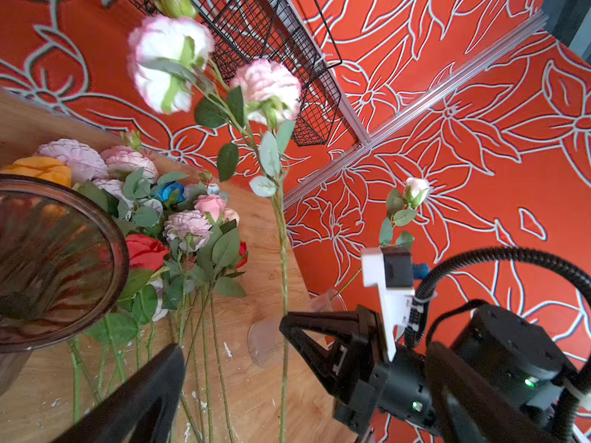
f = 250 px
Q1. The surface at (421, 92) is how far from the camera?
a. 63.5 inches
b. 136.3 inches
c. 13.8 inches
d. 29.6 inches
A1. d

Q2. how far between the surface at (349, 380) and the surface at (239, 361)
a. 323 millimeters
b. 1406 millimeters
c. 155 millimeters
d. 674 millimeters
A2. a

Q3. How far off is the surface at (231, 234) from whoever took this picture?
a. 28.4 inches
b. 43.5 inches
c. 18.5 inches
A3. c

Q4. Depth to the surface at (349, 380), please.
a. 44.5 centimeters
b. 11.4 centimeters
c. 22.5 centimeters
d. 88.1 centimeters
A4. c

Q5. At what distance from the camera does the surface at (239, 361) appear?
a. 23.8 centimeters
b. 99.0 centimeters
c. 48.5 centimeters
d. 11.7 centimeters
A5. c

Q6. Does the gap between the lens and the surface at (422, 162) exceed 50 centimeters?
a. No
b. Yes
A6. b

